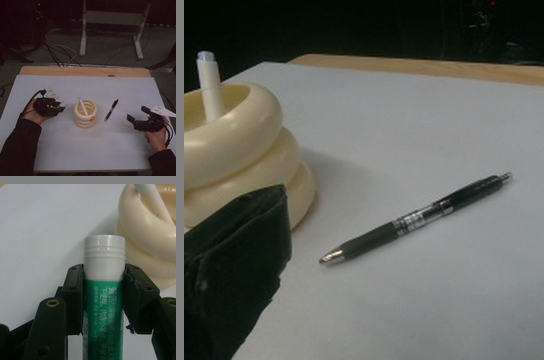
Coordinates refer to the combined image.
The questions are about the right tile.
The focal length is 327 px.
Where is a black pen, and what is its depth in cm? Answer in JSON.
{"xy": [415, 218], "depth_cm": 22.7}
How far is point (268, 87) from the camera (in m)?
0.52
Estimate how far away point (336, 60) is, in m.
0.62
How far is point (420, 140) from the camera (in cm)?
31.8
